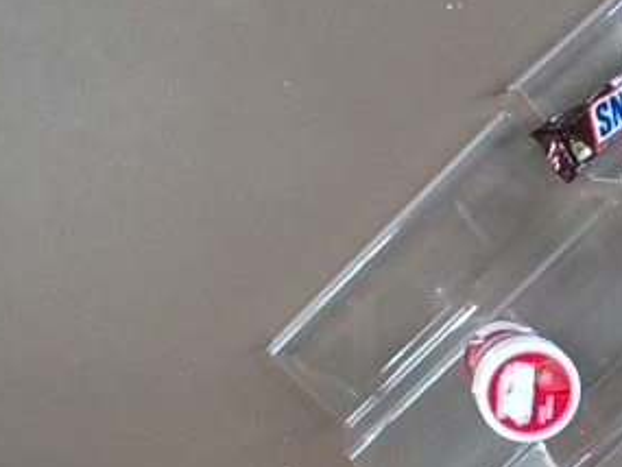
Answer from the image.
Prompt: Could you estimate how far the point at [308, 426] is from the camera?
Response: about 0.603 m

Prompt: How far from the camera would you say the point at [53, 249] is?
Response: about 0.607 m

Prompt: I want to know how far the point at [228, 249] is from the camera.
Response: about 0.599 m

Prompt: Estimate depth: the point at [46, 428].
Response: about 0.615 m

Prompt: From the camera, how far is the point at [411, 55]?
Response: about 0.584 m

